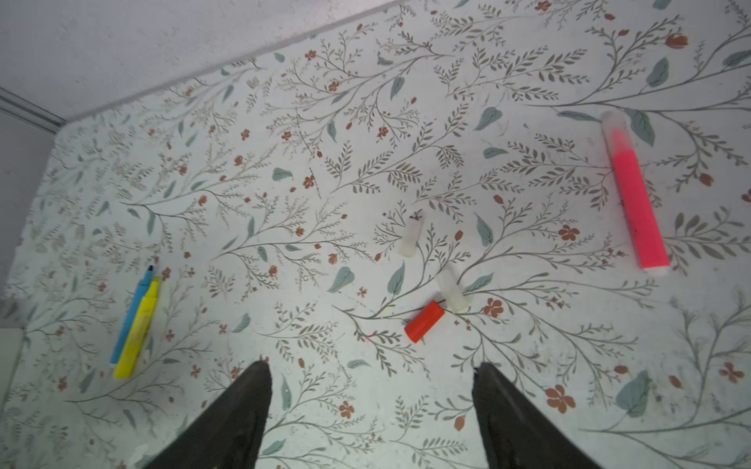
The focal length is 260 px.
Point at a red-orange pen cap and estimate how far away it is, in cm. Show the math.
Location: (423, 321)
Opposite edges: (408, 337), (439, 306)
Apparent span = √((439 − 408)² + (337 − 306)²) = 44 px
Actual span ≈ 3.8 cm
Distance = focal length × actual span ÷ apparent span = 260 × 3.8 ÷ 44 = 22.5 cm
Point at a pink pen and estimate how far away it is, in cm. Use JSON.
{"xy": [636, 203], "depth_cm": 21.2}
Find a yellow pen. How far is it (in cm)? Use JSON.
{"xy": [138, 330], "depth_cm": 33.6}
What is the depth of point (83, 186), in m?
0.48
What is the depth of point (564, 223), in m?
0.23
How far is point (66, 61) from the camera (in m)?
0.47
